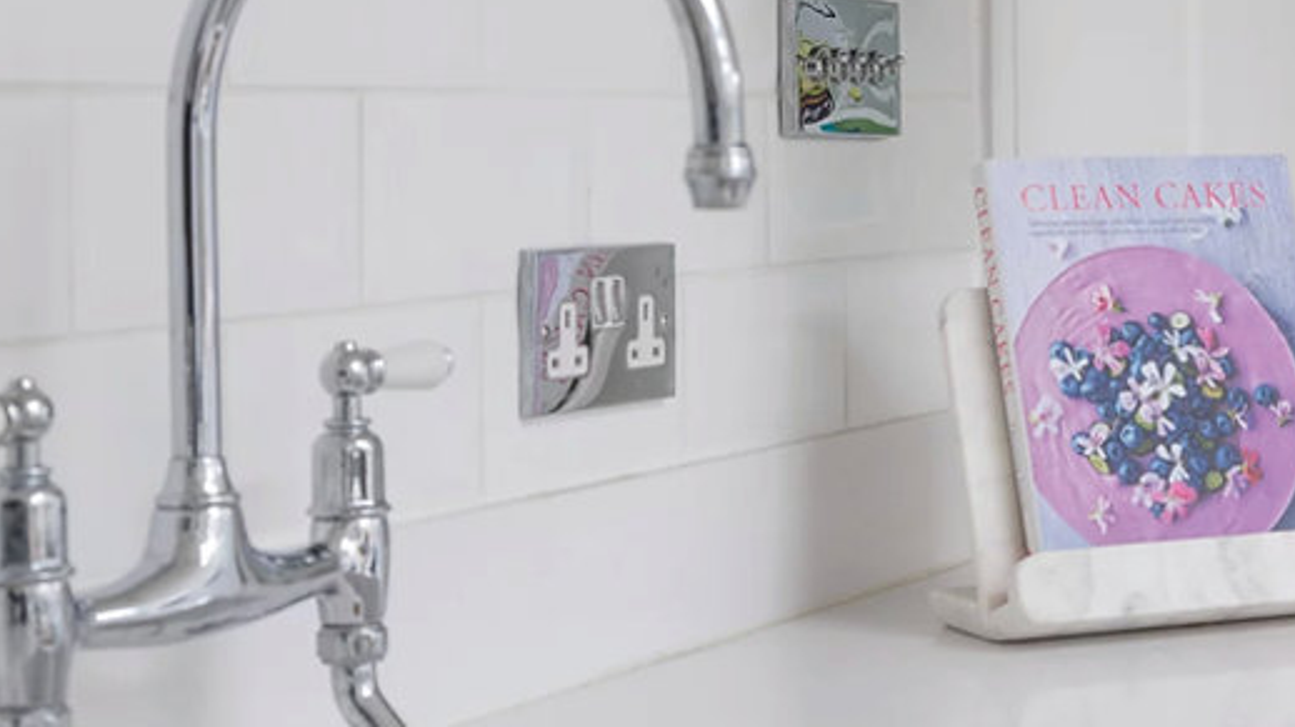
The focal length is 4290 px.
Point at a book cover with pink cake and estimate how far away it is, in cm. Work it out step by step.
Position in the image: (1158, 351)
Opposite edges: (1083, 161), (1228, 535)
Size in pixels = √((1228 − 1083)² + (535 − 161)²) = 401 px
Actual size ≈ 21.7 cm
Depth = focal length × actual size / size in pixels = 4290 × 21.7 / 401 = 232.2 cm
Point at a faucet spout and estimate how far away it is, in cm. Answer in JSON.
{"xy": [198, 470], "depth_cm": 183.5}
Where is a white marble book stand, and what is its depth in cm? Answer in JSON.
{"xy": [1133, 565], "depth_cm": 224.1}
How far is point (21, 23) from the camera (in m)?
1.87
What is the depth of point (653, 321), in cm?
221.4
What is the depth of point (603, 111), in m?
2.19
